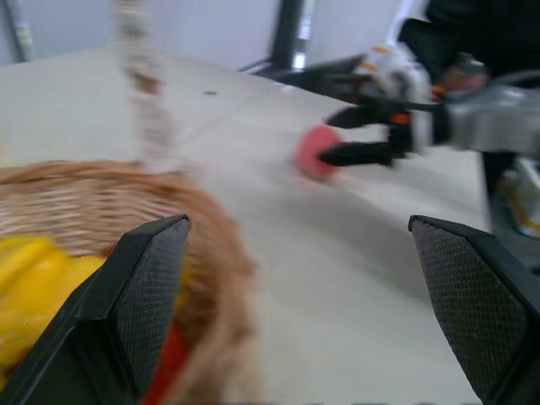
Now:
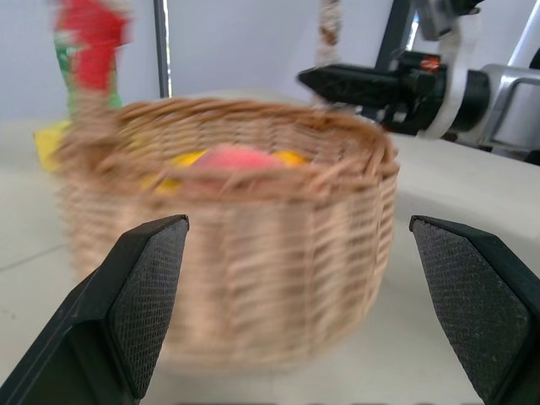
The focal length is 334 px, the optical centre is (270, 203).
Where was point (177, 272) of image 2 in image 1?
on the gripper
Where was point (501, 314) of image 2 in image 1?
on the gripper
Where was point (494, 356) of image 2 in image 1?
on the gripper
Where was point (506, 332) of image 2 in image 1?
on the gripper
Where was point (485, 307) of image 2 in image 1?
on the gripper
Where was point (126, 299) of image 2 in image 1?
on the gripper
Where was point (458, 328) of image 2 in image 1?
on the gripper
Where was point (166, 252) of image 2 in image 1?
on the gripper
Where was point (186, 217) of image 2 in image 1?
on the gripper
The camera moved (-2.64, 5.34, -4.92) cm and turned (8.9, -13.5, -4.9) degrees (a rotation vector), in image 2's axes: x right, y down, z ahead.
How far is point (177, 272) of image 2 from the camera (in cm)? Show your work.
Same point in image 1: it moves with the camera, so can't triangulate
Depth by eye ≈ 9.5 cm
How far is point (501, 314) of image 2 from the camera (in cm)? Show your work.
Same point in image 1: it moves with the camera, so can't triangulate
Depth by eye ≈ 6.5 cm
